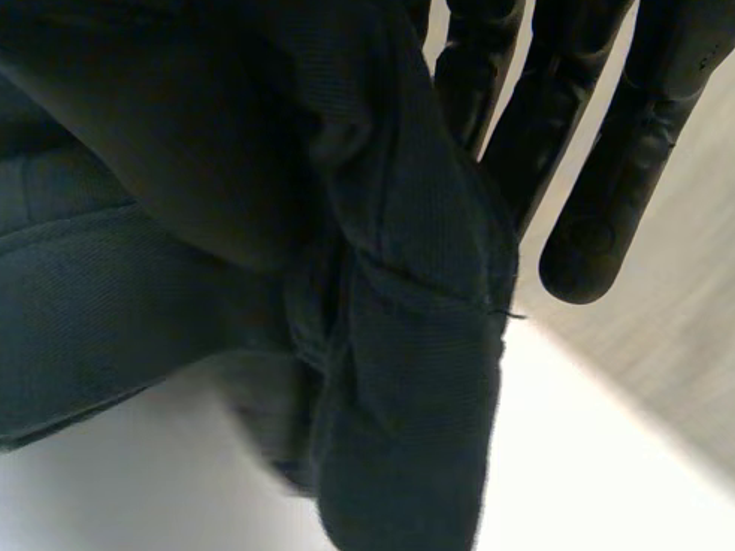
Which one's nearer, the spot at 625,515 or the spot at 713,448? the spot at 625,515
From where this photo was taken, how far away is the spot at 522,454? 40.8 centimetres
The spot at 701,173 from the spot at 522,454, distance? 35.8 centimetres
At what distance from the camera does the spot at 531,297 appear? 69.2 centimetres
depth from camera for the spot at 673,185 58.7 centimetres
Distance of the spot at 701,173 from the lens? 56.9 centimetres
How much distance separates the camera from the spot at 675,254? 58.4 centimetres
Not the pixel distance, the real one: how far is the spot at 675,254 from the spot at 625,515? 29.7 centimetres
